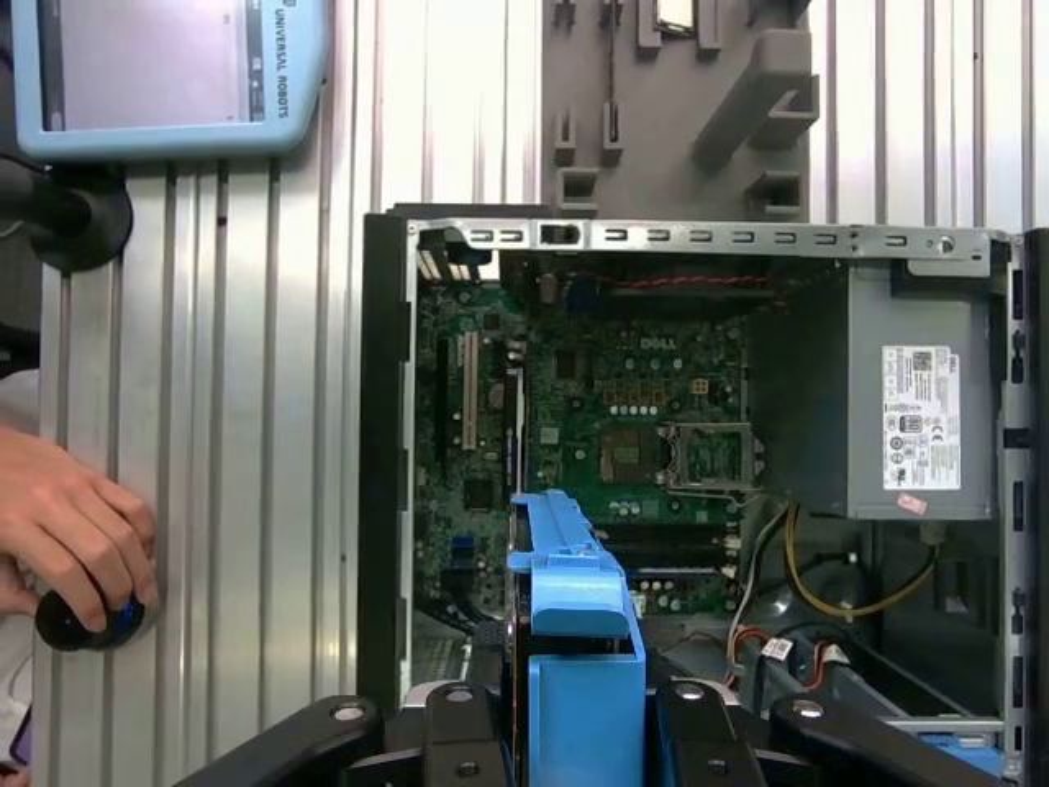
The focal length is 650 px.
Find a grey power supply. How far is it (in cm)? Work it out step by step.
Position in the image: (918, 412)
Edges: (878, 263), (878, 518)
Size in the image = 518 - 263 = 255 px
True size: about 13.8 cm
Depth = focal length * true size / size in the image = 650 * 13.8 / 255 = 35.2 cm
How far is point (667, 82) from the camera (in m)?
0.503
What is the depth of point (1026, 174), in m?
0.516
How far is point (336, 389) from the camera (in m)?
0.502
